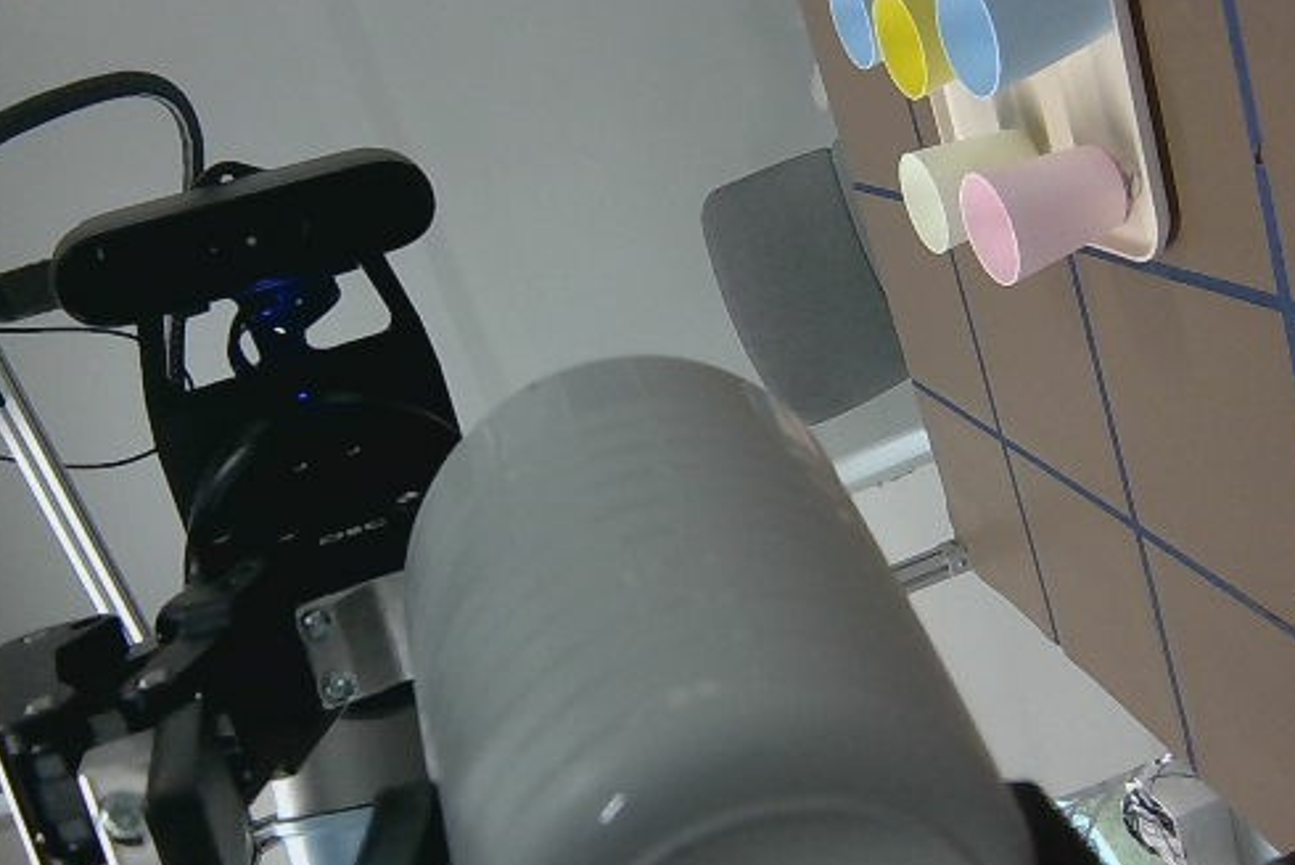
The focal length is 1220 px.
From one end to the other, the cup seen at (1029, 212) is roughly 10.0 centimeters.
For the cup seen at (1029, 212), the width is 6.3 centimeters.
